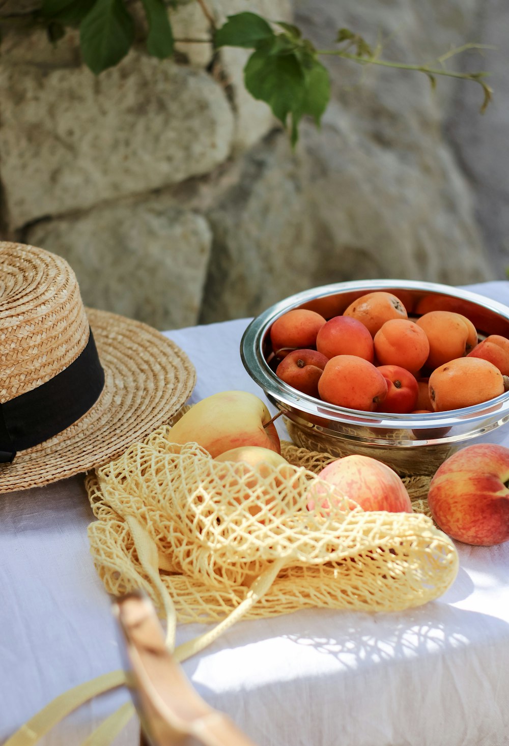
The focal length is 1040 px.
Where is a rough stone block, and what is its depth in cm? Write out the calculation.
Pixel: (135, 259)
Edge pixels: (32, 227), (204, 280)
Span in pixels = √((204 - 32)² + (280 - 227)²) = 180 px
Actual span ≈ 23.9 cm
Distance from the camera = focal length × actual span / span in pixels = 1040 × 23.9 / 180 = 138.1 cm
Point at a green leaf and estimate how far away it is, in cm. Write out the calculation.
Pixel: (312, 98)
Edge pixels: (292, 146), (324, 67)
Span in pixels = √((324 - 292)² + (146 - 67)²) = 85 px
Actual span ≈ 9.6 cm
Distance from the camera = focal length × actual span / span in pixels = 1040 × 9.6 / 85 = 117.5 cm
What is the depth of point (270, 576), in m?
0.660
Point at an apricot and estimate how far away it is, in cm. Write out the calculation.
Pixel: (464, 383)
Edge pixels: (429, 392), (502, 374)
Span in pixels = √((502 - 429)² + (392 - 374)²) = 75 px
Actual span ≈ 5.3 cm
Distance from the camera = focal length × actual span / span in pixels = 1040 × 5.3 / 75 = 73.5 cm
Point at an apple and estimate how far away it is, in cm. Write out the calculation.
Pixel: (227, 424)
Edge pixels: (173, 425), (273, 423)
Span in pixels = √((273 - 173)² + (425 - 423)²) = 100 px
Actual span ≈ 7.2 cm
Distance from the camera = focal length × actual span / span in pixels = 1040 × 7.2 / 100 = 74.9 cm
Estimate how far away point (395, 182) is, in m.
1.509
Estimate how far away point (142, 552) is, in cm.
67.7
